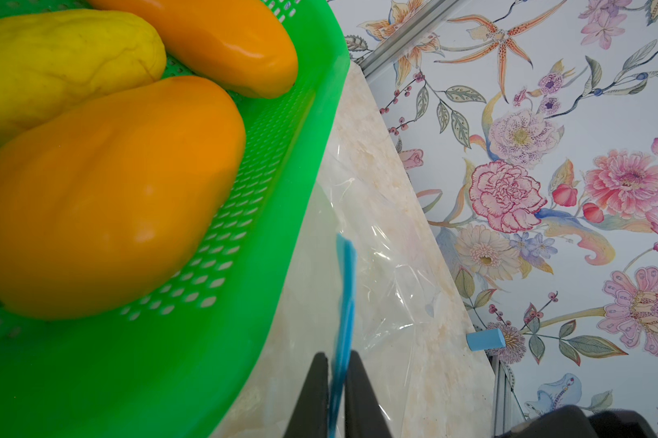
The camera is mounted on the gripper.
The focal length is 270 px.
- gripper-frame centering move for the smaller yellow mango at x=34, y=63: 11.8 centimetres to the left, 8.9 centimetres up.
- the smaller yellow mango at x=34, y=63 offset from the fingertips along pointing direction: 5.7 centimetres.
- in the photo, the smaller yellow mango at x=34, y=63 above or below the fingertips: Above.
